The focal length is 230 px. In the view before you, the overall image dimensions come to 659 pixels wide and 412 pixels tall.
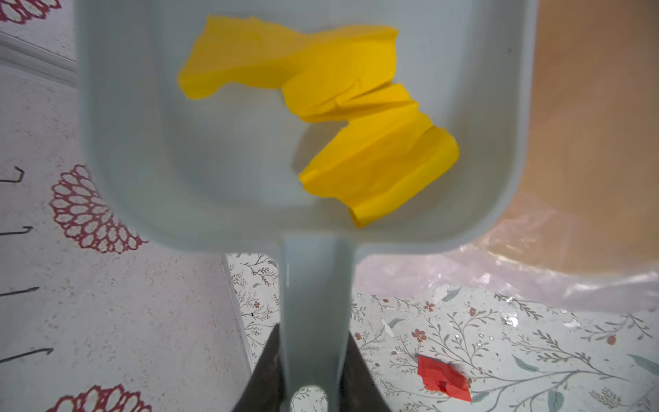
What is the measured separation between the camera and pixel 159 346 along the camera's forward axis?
427 millimetres

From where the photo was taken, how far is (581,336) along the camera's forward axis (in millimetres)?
278

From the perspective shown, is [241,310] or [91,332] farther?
[241,310]

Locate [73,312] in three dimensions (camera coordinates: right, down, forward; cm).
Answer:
(-35.5, 15.2, 34.6)

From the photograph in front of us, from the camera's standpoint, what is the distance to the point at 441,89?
0.297ft

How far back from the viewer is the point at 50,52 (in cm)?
40.2

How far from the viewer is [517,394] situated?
30.5 centimetres

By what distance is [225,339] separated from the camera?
0.544m

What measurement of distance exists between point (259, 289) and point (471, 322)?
0.375 metres

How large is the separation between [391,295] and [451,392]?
135 mm

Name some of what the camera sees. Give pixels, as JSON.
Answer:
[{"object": "pale blue dustpan", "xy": [214, 160]}]

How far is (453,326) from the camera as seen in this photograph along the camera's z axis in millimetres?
336

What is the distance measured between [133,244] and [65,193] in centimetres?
12.8

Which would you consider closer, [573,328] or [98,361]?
[573,328]

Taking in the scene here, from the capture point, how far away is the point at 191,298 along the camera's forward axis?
50.9 centimetres

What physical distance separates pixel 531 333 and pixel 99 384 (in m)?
0.611

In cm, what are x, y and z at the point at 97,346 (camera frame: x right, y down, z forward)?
(-32.8, 20.6, 35.6)

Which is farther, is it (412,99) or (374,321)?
(374,321)
